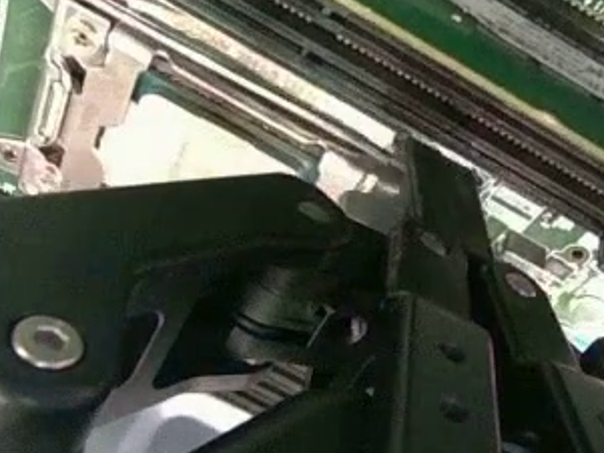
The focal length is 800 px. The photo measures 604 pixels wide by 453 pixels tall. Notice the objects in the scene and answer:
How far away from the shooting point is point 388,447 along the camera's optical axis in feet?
0.25

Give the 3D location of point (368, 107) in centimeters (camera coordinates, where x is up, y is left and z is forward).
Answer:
(2.4, -1.3, 15.9)

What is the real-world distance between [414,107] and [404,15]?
4.2 centimetres

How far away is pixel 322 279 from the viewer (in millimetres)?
119

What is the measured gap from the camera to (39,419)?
2.80 inches

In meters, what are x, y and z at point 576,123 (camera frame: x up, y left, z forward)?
(0.015, -0.041, 0.115)

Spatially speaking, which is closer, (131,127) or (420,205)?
(420,205)

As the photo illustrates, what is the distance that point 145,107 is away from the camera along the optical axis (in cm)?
17.3

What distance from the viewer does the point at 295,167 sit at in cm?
17.2

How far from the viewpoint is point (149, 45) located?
164 mm

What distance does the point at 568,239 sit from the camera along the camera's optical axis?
17.1cm

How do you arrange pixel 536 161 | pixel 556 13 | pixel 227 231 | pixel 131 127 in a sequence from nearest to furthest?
pixel 227 231 < pixel 556 13 < pixel 536 161 < pixel 131 127

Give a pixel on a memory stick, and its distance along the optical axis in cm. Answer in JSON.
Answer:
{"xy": [536, 31], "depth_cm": 12.5}

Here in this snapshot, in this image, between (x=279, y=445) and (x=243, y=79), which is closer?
(x=279, y=445)

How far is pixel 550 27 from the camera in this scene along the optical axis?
12.8cm

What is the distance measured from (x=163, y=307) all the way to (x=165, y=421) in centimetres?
16.6

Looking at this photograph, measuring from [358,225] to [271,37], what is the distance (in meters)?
0.05
